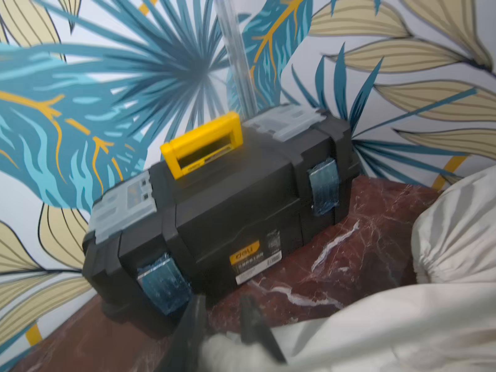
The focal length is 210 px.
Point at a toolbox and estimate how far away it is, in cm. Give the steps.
Position in the image: (247, 188)
Edge pixels: (93, 287), (346, 121)
Size in pixels = √((346 − 93)² + (287 − 121)²) = 303 px
Physical size ≈ 39.0 cm
Distance from the camera = focal length × physical size ÷ size in pixels = 210 × 39.0 ÷ 303 = 27.0 cm
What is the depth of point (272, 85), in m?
0.564
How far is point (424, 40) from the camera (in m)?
0.330
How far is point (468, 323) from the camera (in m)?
0.171
